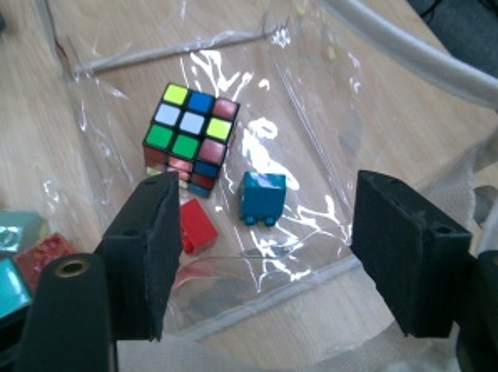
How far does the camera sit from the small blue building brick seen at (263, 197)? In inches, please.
It's roughly 10.7 in from the lens.

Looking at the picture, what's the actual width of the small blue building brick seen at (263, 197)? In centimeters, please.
My estimate is 3.3 cm.

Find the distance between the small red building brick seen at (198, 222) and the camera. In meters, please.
About 0.255 m from the camera.

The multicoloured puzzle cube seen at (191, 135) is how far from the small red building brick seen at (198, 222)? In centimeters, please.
That's roughly 6.1 cm.

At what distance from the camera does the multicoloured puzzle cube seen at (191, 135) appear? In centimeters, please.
It's about 25.0 cm away.

